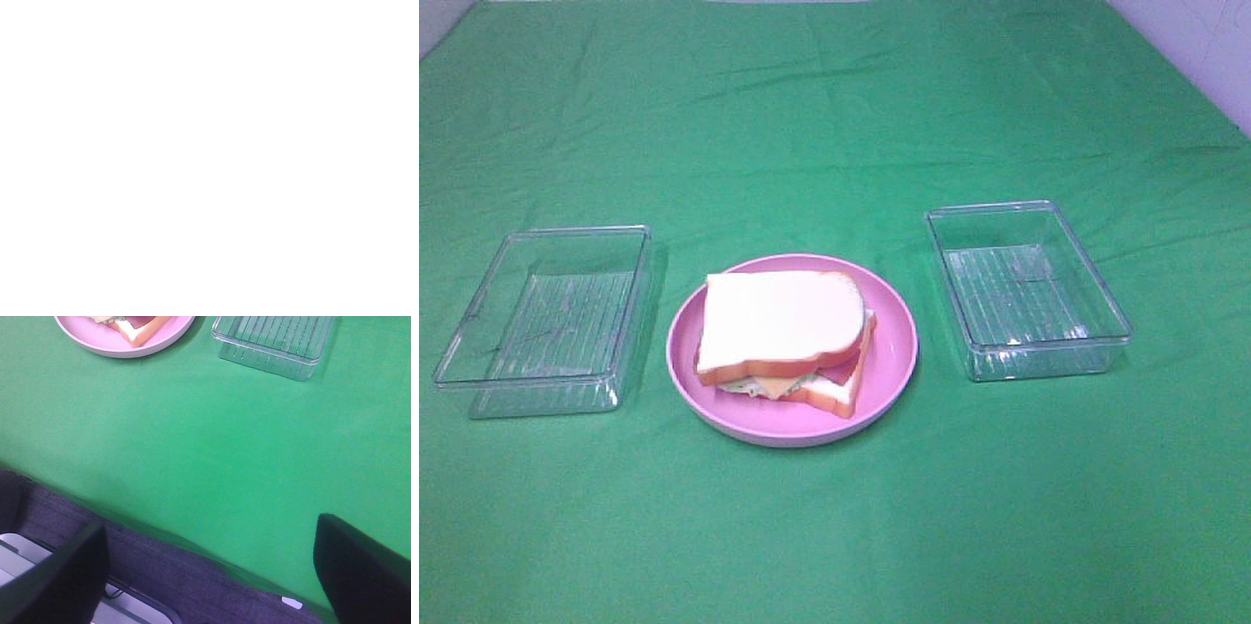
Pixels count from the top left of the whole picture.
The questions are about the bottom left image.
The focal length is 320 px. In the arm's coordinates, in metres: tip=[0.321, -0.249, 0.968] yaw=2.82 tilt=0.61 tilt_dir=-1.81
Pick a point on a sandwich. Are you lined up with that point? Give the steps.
Sandwich: pixel (136, 328)
Where the gripper would land, going straight down: (212, 540)
Offset right in the image ≈ -0.098 m
Offset up in the image ≈ 0.268 m
Image right, in the arm's axes = (cos(yaw), sin(yaw)) = (cos(2.82), sin(2.82)) = (-0.949, 0.316)
Image up, in the arm's axes = (-sin(yaw), cos(yaw)) = (-0.316, -0.949)
Move = offset right * image right + offset up * image up = -0.098 * (-0.949, 0.316) + 0.268 * (-0.316, -0.949) = (0.008, -0.285) m
Goal = tip + move = (0.321, -0.249) + (0.008, -0.285) = (0.329, -0.534) m
Distance to move = sqrt(0.008^2 + (-0.285)^2) = 0.285 m
Lined up (within 0.02 m)? 0.285 >= 0.02, so no
